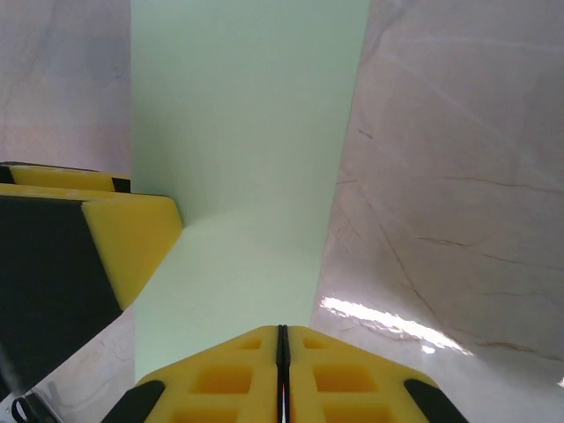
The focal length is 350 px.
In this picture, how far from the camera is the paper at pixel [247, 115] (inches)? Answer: 4.8 inches
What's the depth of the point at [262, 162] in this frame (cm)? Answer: 12.2 centimeters
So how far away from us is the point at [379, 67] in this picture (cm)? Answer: 9.2 centimeters
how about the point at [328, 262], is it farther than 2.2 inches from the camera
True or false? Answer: True
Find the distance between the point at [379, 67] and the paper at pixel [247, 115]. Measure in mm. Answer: 48 millimeters
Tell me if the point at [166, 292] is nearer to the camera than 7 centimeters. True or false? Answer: False
